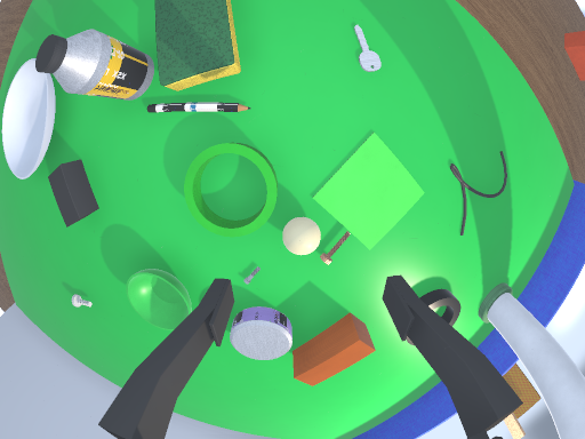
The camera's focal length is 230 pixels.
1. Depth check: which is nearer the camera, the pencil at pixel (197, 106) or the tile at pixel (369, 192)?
pencil
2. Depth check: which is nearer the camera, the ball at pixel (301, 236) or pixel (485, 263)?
ball at pixel (301, 236)
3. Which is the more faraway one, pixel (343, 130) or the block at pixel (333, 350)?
block at pixel (333, 350)
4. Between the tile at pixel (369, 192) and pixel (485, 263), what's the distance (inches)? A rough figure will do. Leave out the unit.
11
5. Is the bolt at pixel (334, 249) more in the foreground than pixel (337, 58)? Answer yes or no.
No
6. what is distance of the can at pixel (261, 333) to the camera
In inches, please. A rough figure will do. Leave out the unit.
11
